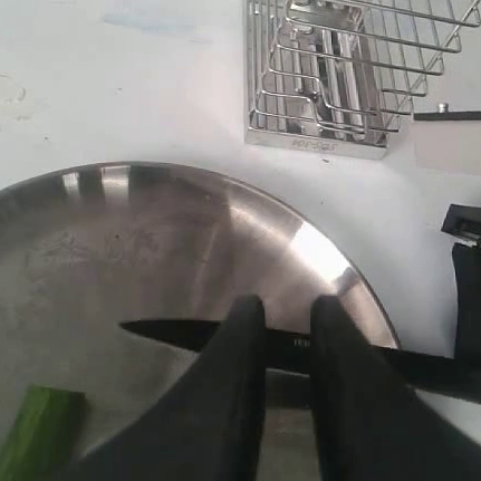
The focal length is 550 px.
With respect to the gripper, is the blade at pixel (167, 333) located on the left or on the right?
left
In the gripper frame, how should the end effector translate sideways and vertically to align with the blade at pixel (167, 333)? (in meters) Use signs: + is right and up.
(-0.059, -0.093)
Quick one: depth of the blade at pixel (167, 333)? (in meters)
0.277
